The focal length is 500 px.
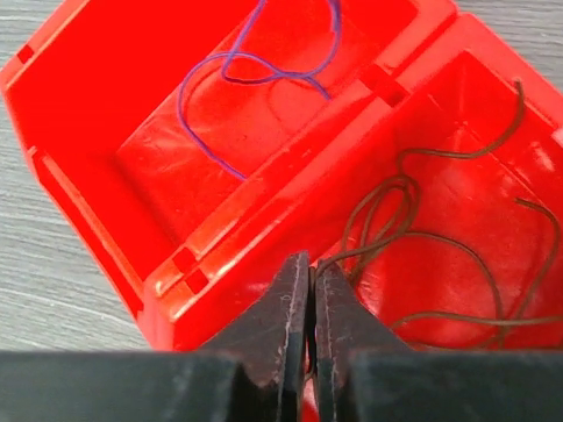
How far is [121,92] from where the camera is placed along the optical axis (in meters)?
0.25

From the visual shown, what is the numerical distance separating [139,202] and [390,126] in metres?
0.16

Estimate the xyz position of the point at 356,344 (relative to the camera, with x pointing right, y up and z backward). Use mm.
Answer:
(13, -22, -83)

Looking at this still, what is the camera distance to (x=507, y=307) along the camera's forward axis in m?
0.21

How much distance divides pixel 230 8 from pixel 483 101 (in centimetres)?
13.7

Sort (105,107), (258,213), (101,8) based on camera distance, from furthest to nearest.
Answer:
(105,107) > (101,8) > (258,213)

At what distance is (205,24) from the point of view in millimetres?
251

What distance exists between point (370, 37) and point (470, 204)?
88 mm

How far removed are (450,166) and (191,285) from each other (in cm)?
12.5

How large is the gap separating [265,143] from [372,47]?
0.230 ft

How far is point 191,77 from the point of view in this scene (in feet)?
0.89

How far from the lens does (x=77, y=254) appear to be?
0.941ft

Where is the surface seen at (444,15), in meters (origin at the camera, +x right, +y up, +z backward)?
(0.052, 0.062, -0.155)

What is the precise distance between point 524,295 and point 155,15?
20.3 cm

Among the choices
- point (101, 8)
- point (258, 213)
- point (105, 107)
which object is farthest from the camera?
point (105, 107)

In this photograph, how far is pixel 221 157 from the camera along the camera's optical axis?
26.3 centimetres

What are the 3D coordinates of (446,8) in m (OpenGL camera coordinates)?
(0.052, 0.064, -0.155)

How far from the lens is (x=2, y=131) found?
31.6cm

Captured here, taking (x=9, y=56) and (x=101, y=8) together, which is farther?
(x=9, y=56)

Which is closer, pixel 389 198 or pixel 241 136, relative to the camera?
pixel 389 198

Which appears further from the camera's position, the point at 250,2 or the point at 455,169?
the point at 250,2

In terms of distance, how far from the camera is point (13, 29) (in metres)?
0.32

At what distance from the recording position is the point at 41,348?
287 mm
